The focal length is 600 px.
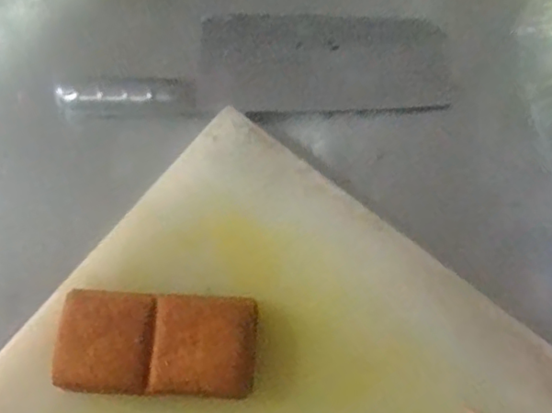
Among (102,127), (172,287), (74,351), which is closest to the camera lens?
(74,351)

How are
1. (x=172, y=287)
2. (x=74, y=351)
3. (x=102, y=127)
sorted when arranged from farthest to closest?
(x=102, y=127) > (x=172, y=287) > (x=74, y=351)

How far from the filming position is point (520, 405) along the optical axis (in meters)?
0.40

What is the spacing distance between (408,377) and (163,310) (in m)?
0.17

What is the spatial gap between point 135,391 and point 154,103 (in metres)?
0.22

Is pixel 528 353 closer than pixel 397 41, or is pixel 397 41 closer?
pixel 528 353

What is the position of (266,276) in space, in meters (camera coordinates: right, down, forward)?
(-0.007, 0.050, 0.428)

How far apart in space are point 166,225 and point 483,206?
258 millimetres

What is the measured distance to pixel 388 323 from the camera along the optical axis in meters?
0.42

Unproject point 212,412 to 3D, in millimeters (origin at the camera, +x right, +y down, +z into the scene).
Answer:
(-42, 136, 400)

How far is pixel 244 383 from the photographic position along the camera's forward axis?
0.38 m

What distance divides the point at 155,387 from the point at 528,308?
30.6 centimetres

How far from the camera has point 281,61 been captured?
0.49 meters

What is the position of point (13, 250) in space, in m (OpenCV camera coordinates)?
(-0.201, 0.033, 0.458)

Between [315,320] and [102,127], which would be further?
[102,127]

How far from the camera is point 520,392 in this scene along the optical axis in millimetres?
400

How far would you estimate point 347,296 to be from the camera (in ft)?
1.40

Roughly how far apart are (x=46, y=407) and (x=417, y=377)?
9.79 inches

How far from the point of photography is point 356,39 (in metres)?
0.51

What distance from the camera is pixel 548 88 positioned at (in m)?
0.42

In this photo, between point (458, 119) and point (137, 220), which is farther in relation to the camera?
point (458, 119)

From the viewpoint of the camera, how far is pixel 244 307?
402 mm

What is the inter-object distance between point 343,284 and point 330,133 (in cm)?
12.7
